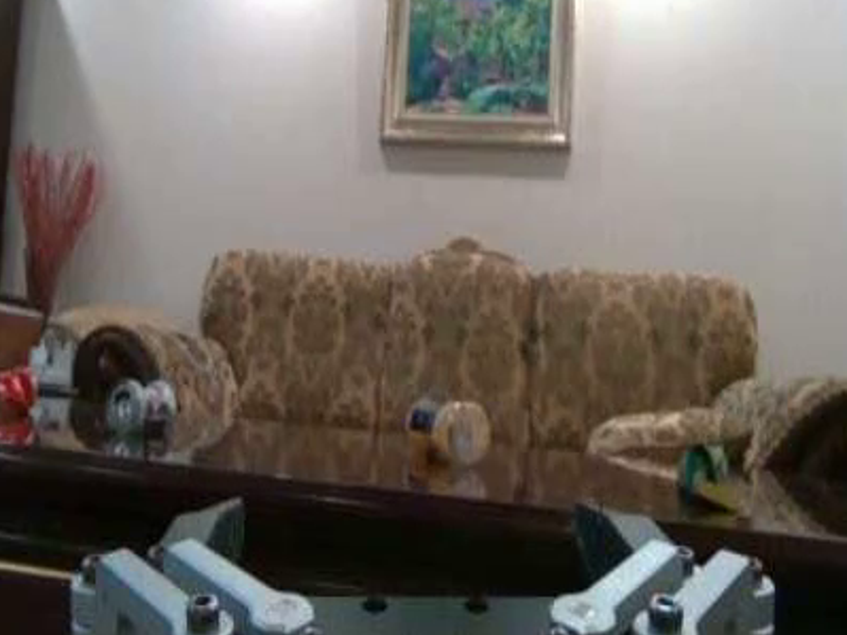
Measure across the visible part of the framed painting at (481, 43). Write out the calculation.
Physical span ~ 75.9 cm
Opposite edges: (387, 40), (574, 47)
Apparent span = sqrt((574 - 387)**2 + (47 - 40)**2) = 187 px
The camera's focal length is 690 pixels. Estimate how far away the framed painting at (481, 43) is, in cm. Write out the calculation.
Depth = focal length * physical span / apparent span = 690 * 75.9 / 187 = 280.1 cm
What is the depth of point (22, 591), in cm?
75.2
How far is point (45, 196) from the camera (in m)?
2.93
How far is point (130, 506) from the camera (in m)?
0.71
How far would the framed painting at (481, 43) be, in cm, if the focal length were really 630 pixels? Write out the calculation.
Depth = focal length * physical span / apparent span = 630 * 75.9 / 187 = 255.7 cm
